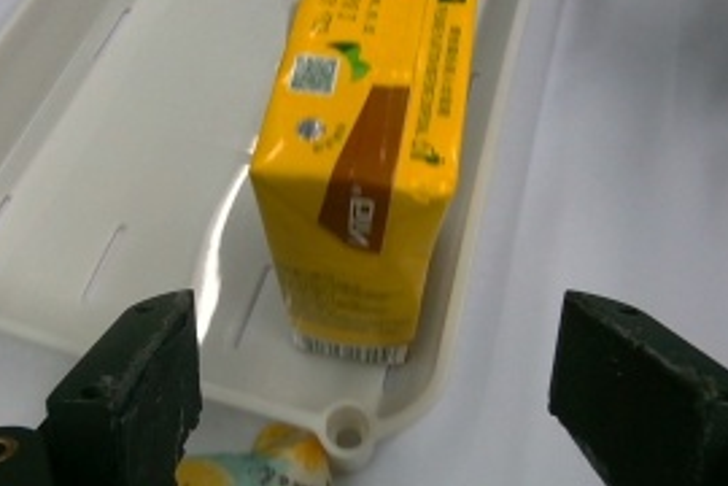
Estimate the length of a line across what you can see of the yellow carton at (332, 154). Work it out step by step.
True size: about 3.9 cm
Edge pixels: (257, 144), (457, 171)
Apparent size = sqrt((457 - 257)^2 + (171 - 144)^2) = 202 px
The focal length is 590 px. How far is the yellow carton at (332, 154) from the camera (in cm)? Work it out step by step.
Depth = focal length * true size / apparent size = 590 * 3.9 / 202 = 11.4 cm
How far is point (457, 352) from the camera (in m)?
0.206
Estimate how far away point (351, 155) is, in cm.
11.2
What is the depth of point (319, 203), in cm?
11.8
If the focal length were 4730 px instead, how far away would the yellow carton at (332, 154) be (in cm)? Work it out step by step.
Depth = focal length * true size / apparent size = 4730 * 3.9 / 202 = 91.3 cm
